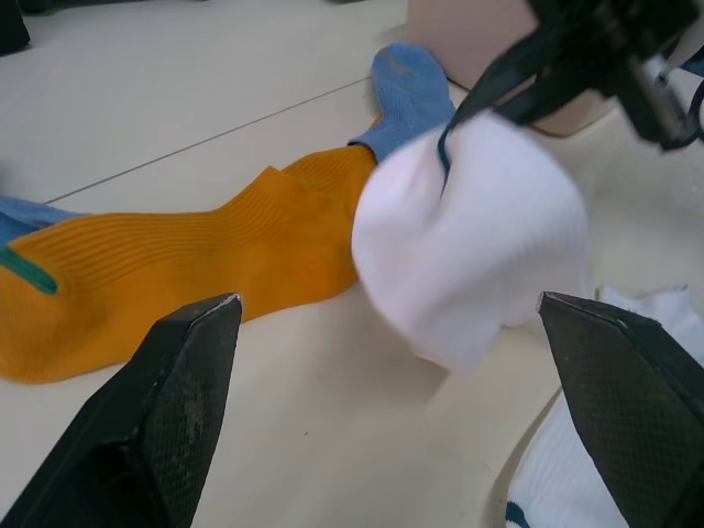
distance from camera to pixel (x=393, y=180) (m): 0.172
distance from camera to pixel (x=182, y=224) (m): 0.244
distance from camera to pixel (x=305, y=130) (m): 0.360
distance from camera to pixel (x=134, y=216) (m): 0.229
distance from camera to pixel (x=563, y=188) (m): 0.143
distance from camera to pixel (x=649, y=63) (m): 0.173
